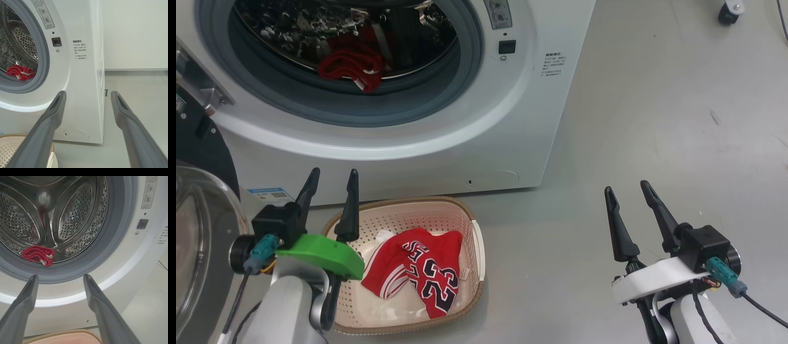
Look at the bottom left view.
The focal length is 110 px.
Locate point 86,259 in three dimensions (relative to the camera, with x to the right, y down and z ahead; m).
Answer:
(0.006, -0.001, 0.294)

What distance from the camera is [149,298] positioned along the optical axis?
72.9cm

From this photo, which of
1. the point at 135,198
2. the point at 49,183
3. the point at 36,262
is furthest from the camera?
the point at 49,183

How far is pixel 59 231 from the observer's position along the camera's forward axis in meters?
0.521

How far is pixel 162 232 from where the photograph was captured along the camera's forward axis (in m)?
0.275

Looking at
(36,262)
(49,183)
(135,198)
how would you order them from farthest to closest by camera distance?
1. (49,183)
2. (36,262)
3. (135,198)

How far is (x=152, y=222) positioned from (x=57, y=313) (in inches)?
13.10

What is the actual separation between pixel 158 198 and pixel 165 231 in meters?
0.075

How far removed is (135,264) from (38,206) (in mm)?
423

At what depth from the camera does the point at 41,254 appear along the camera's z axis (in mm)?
301

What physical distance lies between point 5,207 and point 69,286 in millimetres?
424

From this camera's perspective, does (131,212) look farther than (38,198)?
No

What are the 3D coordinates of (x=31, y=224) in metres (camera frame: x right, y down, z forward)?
(-0.243, -0.164, 0.492)

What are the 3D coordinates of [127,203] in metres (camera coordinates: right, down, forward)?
(0.078, -0.102, 0.223)

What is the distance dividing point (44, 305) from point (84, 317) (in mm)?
172

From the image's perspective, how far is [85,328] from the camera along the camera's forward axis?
0.478m

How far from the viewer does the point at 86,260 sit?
29.4cm

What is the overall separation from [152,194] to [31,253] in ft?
0.963

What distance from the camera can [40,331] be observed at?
373 mm

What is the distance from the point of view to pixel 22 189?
40.6 cm

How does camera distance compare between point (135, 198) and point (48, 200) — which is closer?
point (135, 198)

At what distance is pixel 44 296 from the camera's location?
299mm

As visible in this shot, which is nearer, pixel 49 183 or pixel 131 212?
pixel 131 212
